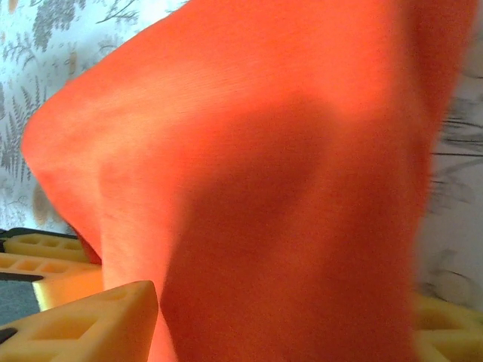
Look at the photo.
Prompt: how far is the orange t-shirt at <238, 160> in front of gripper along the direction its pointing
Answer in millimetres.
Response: 21mm

